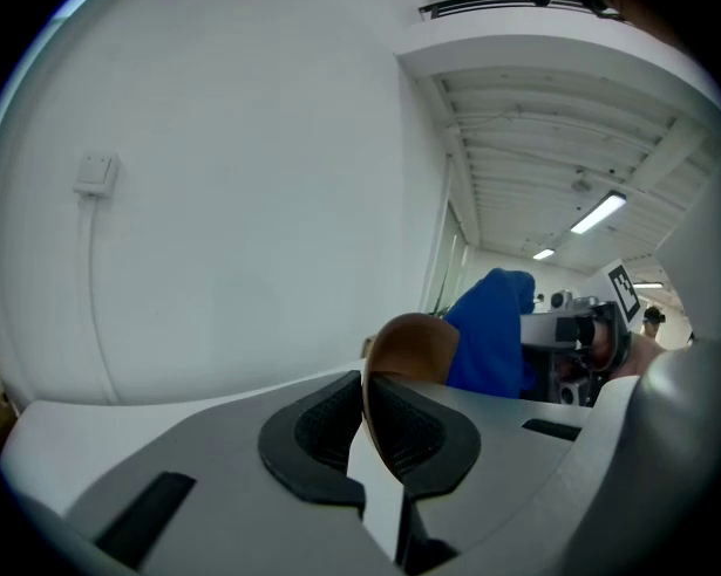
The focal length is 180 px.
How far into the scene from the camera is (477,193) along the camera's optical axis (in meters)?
2.313

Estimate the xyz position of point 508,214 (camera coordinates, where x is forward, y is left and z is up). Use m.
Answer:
(2.546, -2.685, 1.329)

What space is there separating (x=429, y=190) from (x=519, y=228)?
3192mm

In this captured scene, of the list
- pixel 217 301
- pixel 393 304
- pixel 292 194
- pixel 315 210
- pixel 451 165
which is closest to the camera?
pixel 217 301

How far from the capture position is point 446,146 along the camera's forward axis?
132.9 centimetres

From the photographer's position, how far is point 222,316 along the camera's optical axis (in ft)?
1.315

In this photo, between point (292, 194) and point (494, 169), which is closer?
point (292, 194)

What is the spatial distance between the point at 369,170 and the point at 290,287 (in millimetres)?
595

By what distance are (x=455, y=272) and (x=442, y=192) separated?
9.541ft

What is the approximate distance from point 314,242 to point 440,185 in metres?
1.473

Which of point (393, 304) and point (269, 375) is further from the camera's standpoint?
point (393, 304)

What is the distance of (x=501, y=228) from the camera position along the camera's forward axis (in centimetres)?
323.5

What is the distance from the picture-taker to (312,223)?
554mm

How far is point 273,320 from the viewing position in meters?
0.534

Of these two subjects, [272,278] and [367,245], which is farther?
[367,245]

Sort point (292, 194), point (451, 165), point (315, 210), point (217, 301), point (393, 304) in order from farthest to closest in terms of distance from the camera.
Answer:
point (451, 165), point (393, 304), point (315, 210), point (292, 194), point (217, 301)

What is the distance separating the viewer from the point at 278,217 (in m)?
0.459

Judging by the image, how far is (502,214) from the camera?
2.637 metres

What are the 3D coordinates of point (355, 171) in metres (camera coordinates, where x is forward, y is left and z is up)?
(0.630, 0.018, 0.464)

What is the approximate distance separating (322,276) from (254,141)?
18.94 inches

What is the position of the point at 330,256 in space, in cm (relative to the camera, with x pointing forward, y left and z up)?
(65.5, 11.4, 11.7)

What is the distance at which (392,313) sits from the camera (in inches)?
48.38

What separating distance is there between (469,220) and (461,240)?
2.433 ft
